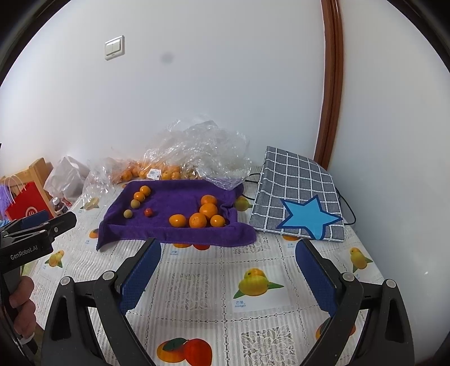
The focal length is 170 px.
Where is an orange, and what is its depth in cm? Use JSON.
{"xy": [197, 220], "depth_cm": 36.8}
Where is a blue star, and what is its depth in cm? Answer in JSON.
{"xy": [308, 216], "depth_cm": 39.0}
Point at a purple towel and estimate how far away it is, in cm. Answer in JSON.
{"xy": [171, 197], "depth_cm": 49.0}
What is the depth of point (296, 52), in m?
0.437
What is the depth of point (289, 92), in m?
0.532
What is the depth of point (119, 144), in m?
0.607
